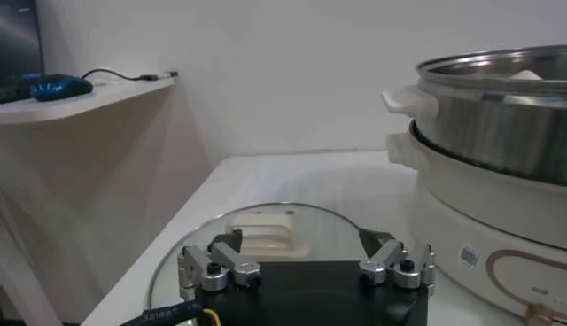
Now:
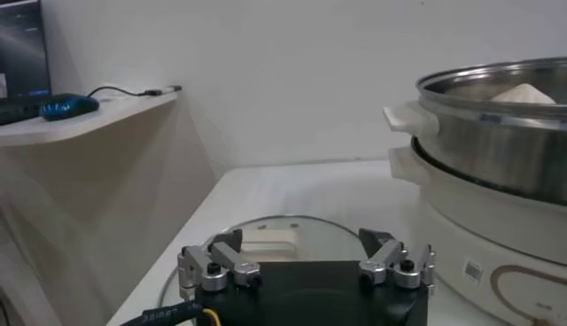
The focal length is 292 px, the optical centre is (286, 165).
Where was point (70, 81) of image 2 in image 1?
[64, 66]
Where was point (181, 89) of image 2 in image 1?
[177, 75]
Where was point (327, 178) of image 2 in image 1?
[324, 167]
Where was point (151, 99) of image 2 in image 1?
[147, 84]
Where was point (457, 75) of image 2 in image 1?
[458, 62]
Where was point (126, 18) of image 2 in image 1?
[122, 0]
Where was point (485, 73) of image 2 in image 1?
[486, 60]
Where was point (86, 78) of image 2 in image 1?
[80, 63]
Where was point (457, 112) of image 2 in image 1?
[458, 92]
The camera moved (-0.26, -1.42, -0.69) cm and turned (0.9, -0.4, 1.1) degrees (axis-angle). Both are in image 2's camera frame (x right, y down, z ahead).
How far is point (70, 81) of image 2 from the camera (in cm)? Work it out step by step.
In image 1: (64, 66)
Lens distortion: small
Corrected for the turn = (64, 66) rotated by (-0.9, 0.4, -1.1) degrees = (67, 76)
Shift in y = 76 - 81 = -5 px, too small to triangulate
Depth ≈ 71.9 cm
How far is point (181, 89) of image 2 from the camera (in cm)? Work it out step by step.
In image 1: (177, 75)
Lens distortion: small
Corrected for the turn = (177, 75) rotated by (-0.9, 0.4, -1.1) degrees = (178, 82)
Shift in y = 82 - 89 = -7 px, too small to triangulate
Depth ≈ 68.9 cm
